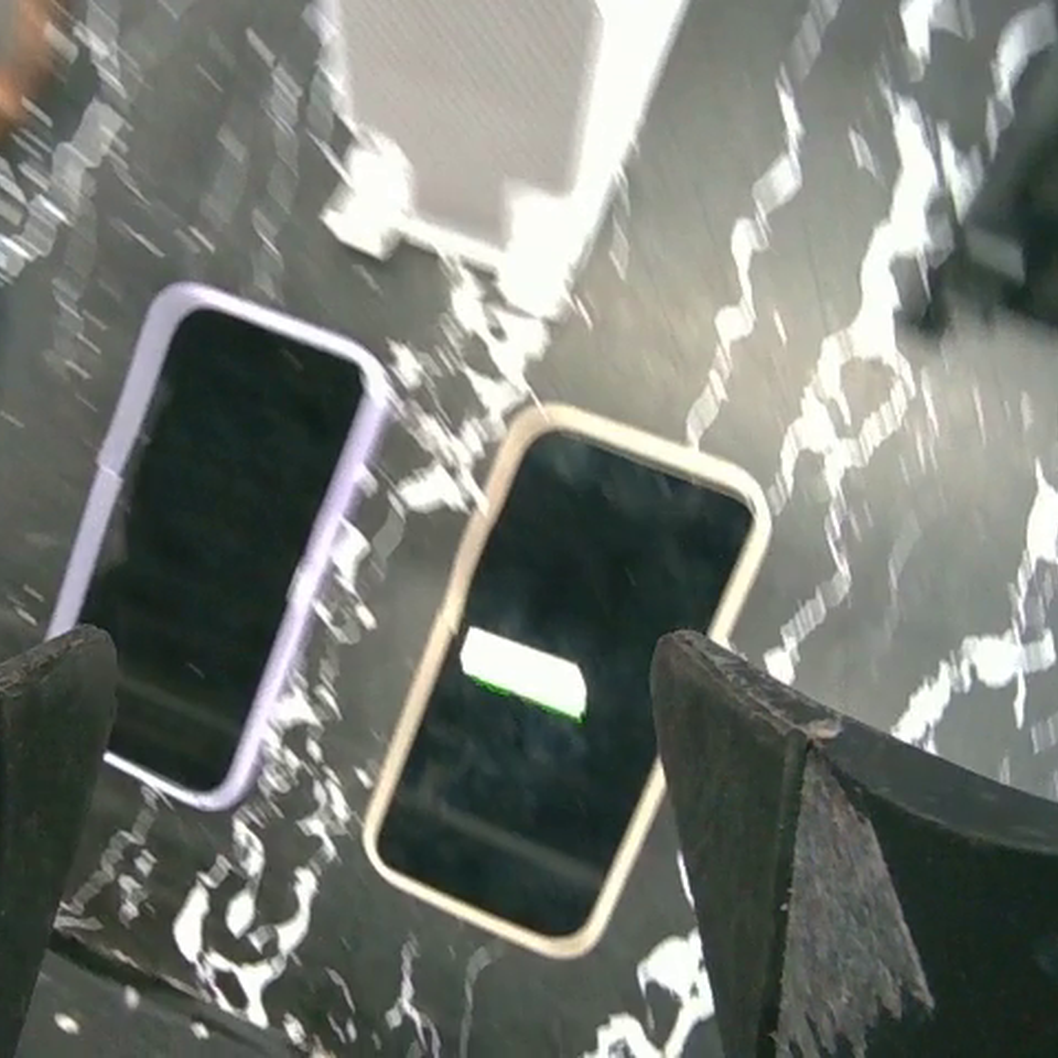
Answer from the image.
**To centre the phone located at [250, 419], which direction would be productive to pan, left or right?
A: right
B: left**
B

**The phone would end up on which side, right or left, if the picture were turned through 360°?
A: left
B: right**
A

